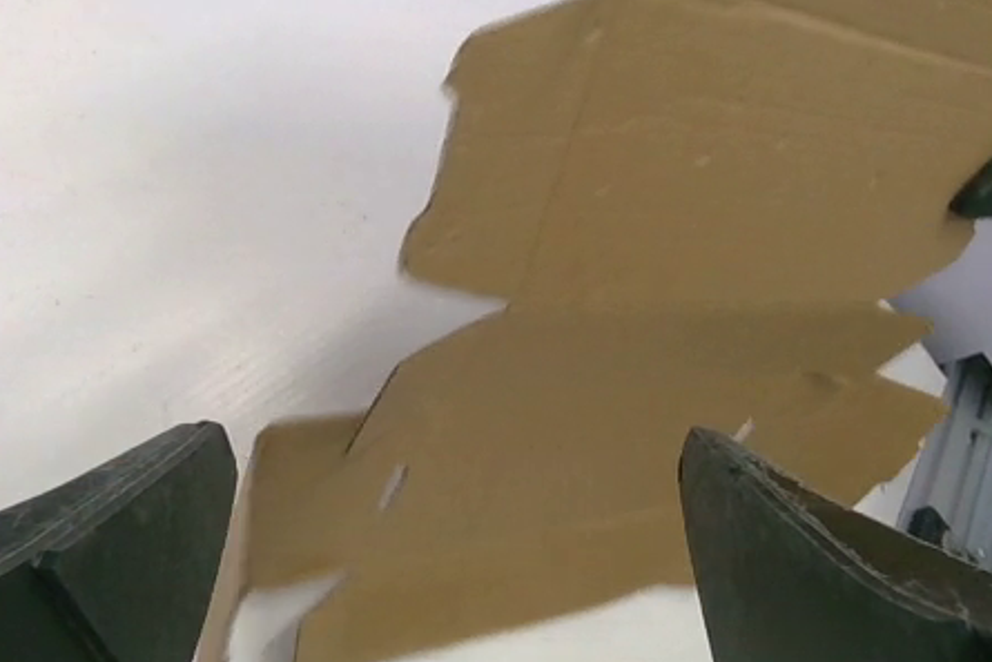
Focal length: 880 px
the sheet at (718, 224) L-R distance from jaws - Right by 7.5 centimetres.
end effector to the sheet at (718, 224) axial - 11.1 centimetres.
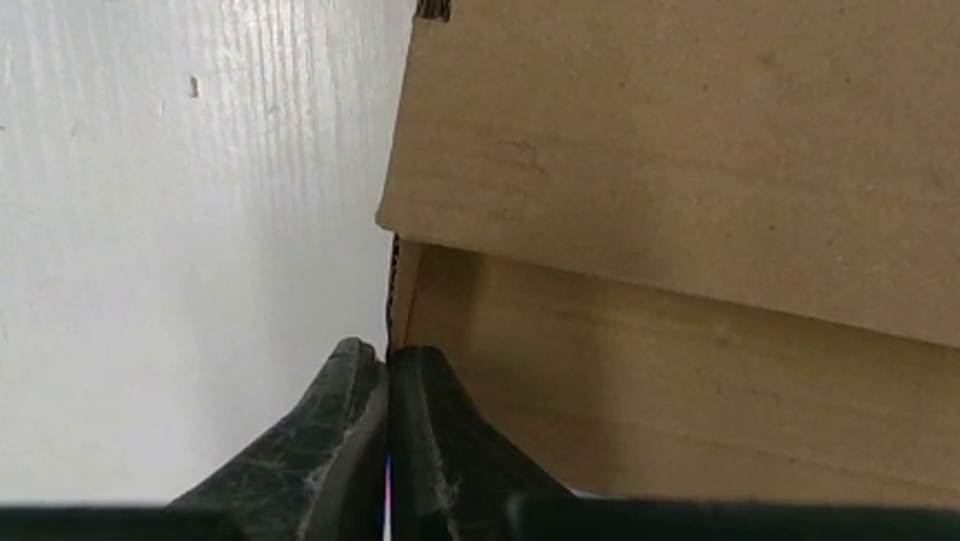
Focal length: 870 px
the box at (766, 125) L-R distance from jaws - Right by 5.3 centimetres.
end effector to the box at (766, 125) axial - 1.0 centimetres.
